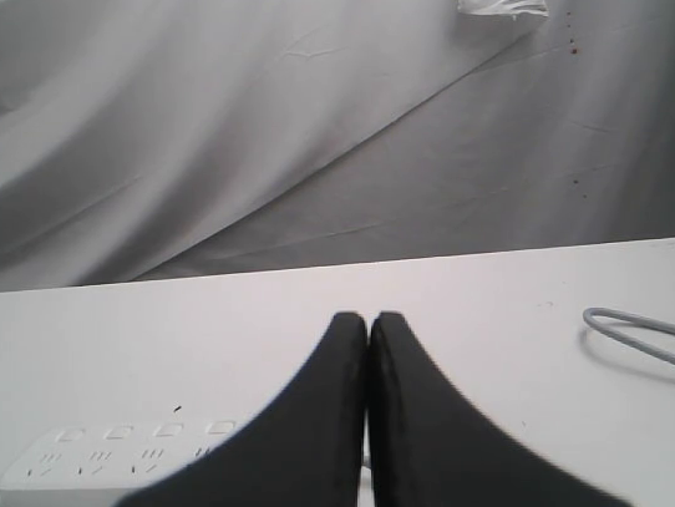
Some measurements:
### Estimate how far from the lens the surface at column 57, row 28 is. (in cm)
116.5 centimetres

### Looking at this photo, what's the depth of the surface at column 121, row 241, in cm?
132.8 centimetres

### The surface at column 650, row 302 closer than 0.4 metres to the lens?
nope

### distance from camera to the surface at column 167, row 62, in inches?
45.8 inches

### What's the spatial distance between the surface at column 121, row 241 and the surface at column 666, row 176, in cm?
108.9 centimetres

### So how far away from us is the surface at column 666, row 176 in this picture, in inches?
43.4 inches

